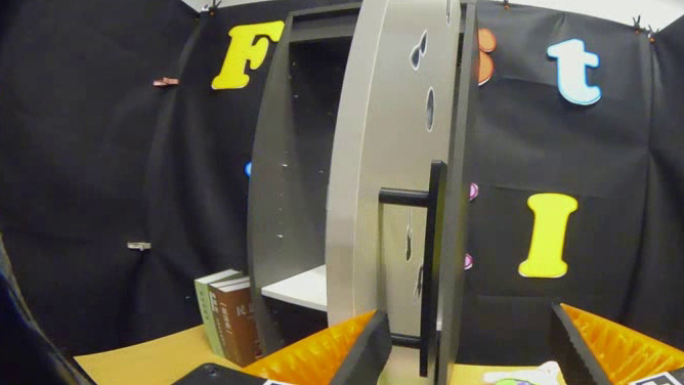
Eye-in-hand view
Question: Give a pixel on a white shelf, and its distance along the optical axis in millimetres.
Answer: (302, 288), 666 mm

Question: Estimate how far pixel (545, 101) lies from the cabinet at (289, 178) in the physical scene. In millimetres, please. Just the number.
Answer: 751

